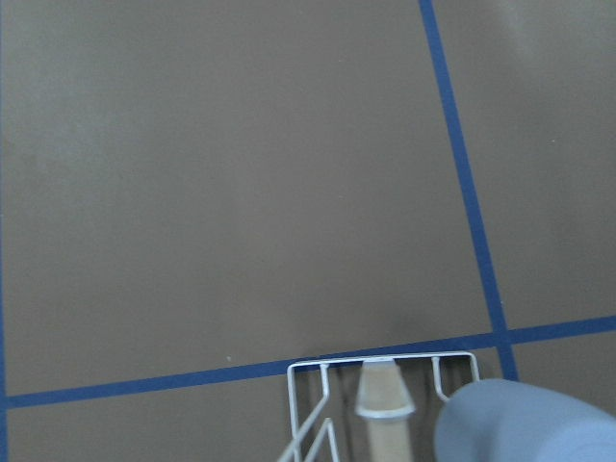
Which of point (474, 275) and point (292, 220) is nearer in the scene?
point (474, 275)

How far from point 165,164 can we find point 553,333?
0.330 m

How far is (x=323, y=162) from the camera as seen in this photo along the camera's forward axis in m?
0.361

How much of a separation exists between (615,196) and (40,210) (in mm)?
465

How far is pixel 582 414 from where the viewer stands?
0.633 feet

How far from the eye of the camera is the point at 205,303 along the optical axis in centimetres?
35.8

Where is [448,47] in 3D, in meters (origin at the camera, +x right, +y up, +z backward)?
(0.113, 0.149, -0.359)

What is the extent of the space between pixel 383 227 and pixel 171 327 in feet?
0.612

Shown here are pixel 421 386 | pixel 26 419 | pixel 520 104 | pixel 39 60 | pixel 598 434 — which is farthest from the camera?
pixel 39 60

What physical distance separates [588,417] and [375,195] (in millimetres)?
204

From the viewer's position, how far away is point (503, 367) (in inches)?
12.43

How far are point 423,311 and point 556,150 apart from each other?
156mm

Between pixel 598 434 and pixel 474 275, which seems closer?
pixel 598 434

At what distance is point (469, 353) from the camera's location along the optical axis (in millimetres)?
314

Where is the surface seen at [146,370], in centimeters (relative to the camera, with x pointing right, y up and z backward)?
(-12.9, -11.0, -35.7)

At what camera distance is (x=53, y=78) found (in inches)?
16.43

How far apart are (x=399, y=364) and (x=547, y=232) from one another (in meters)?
0.144

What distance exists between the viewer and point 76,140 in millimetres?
402

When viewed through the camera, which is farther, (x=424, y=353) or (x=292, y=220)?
(x=292, y=220)

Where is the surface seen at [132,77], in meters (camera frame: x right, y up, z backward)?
(-0.159, 0.141, -0.403)

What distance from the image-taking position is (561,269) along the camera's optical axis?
0.319 meters

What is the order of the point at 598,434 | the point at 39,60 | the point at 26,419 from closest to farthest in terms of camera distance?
the point at 598,434 < the point at 26,419 < the point at 39,60

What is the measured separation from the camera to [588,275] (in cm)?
31.6
